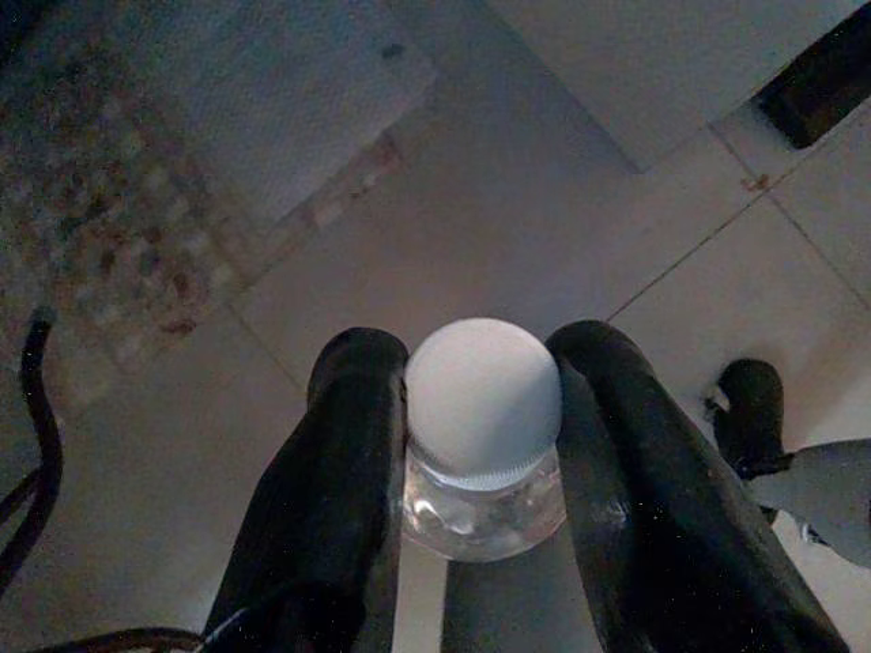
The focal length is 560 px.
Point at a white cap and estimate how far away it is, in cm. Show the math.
Location: (482, 380)
Endpoints: (478, 318), (490, 489)
Apparent size = sqrt((490 - 478)^2 + (489 - 318)^2) = 171 px
True size ≈ 2.7 cm
Depth = focal length * true size / apparent size = 560 * 2.7 / 171 = 8.8 cm
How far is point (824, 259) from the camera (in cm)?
60.0
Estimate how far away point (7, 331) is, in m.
0.75
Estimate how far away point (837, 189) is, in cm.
59.2
